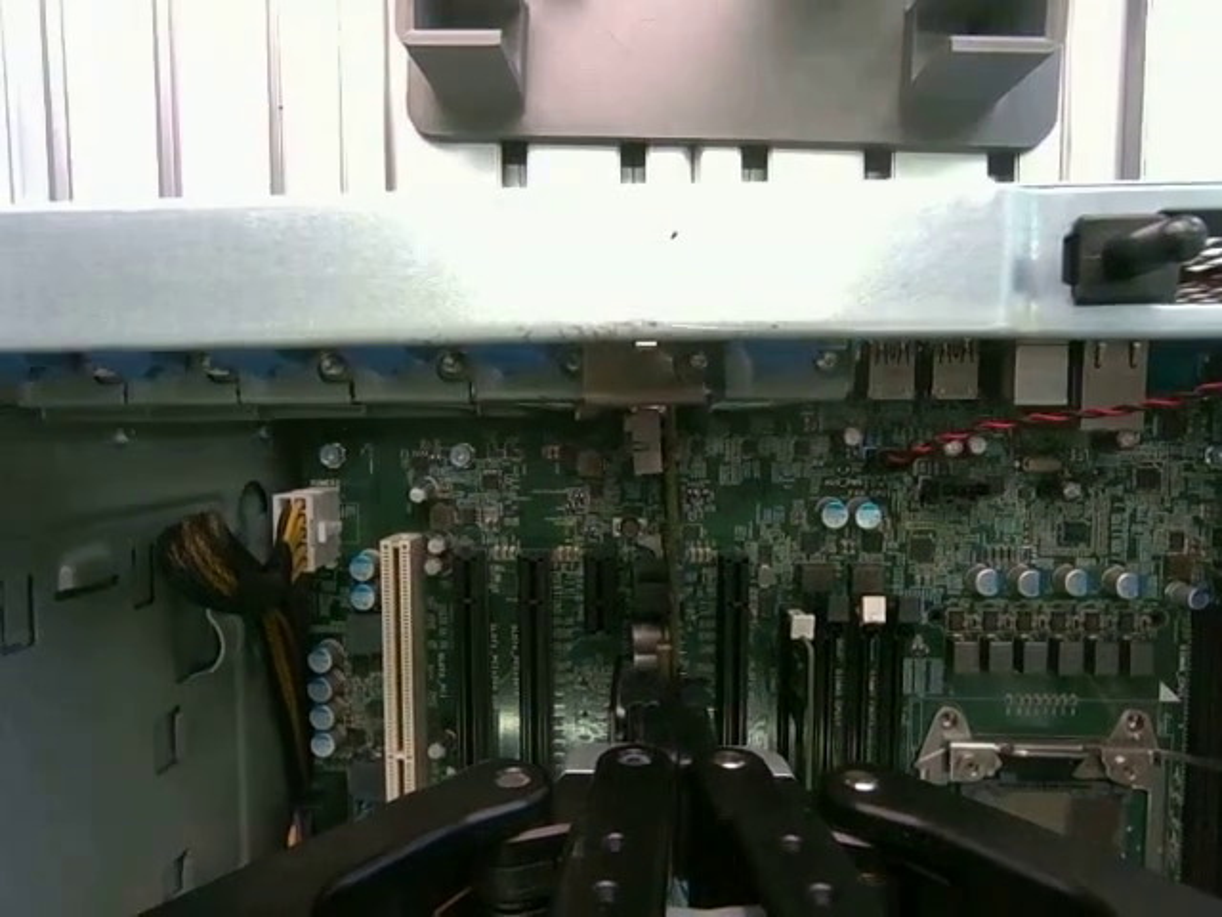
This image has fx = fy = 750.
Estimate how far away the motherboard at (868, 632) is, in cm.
23.4
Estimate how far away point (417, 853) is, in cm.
8.6
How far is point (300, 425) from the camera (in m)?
0.238
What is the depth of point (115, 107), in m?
0.252
